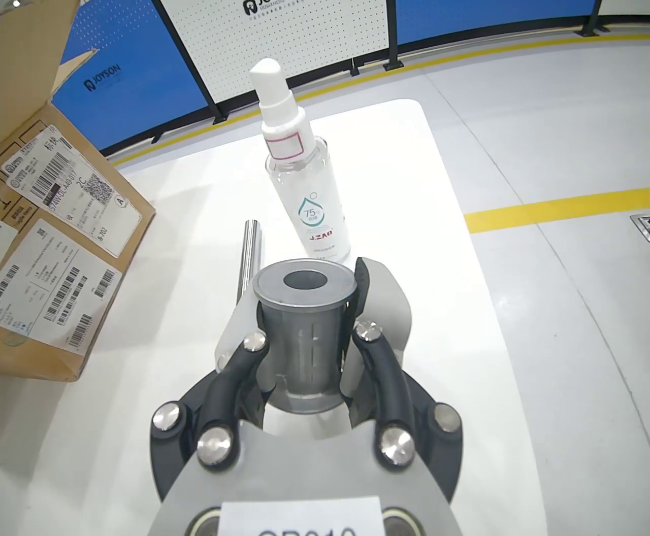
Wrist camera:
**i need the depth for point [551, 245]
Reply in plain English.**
It's roughly 785 millimetres from the lens.

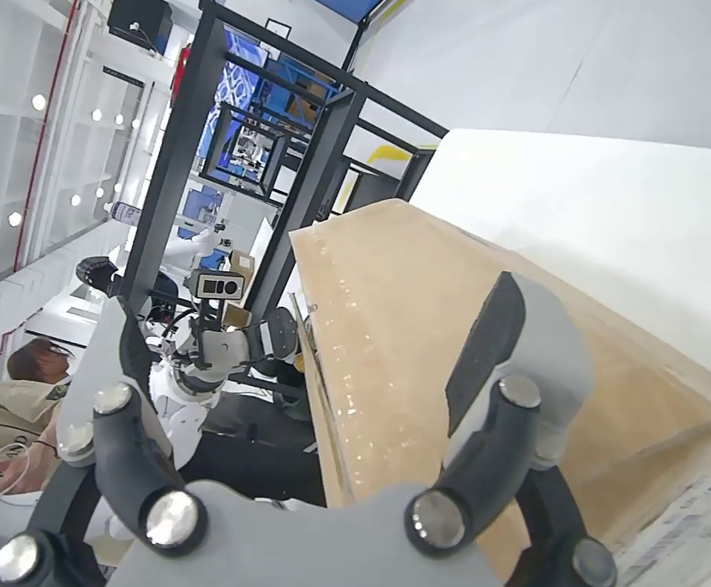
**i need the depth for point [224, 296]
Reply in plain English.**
It's roughly 450 millimetres from the lens.

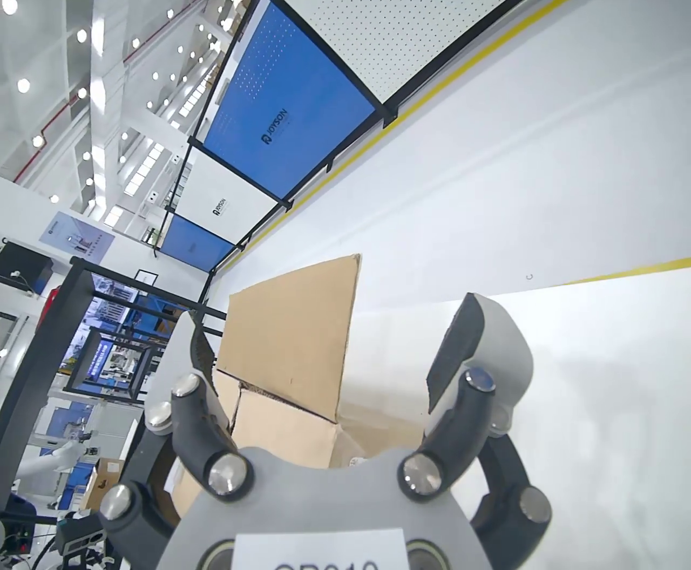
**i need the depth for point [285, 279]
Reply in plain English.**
It's roughly 280 millimetres from the lens.

